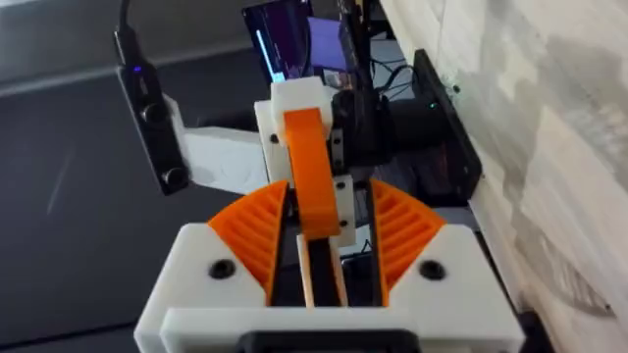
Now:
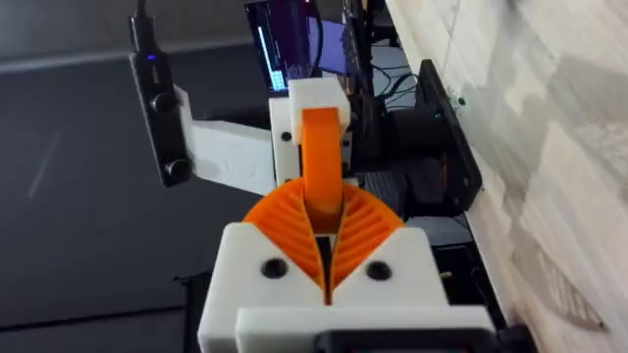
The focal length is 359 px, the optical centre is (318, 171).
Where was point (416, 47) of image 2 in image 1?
[409, 38]
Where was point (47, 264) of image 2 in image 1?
[68, 278]
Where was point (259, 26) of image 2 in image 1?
[257, 30]
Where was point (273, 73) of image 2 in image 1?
[274, 75]
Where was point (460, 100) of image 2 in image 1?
[455, 88]
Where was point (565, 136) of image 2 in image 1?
[558, 117]
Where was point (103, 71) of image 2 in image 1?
[108, 85]
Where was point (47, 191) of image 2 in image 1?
[63, 207]
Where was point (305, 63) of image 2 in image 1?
[306, 62]
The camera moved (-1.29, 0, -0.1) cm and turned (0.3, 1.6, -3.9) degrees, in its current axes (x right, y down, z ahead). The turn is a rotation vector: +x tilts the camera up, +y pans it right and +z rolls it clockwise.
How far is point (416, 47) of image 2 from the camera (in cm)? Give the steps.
In image 1: (409, 38)
Lens distortion: small
With the camera's turn undone = (409, 38) rotated by (-0.3, -1.6, 3.9) degrees = (407, 47)
Shift in x = 407 − 416 = -9 px, too small to triangulate
Estimated depth ≈ 52.5 cm
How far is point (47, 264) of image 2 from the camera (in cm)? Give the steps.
In image 1: (68, 278)
Lens distortion: small
With the camera's turn undone = (68, 278) rotated by (-0.3, -1.6, 3.9) degrees = (45, 264)
Shift in x = 45 − 47 = -2 px, too small to triangulate
Estimated depth ≈ 248.0 cm
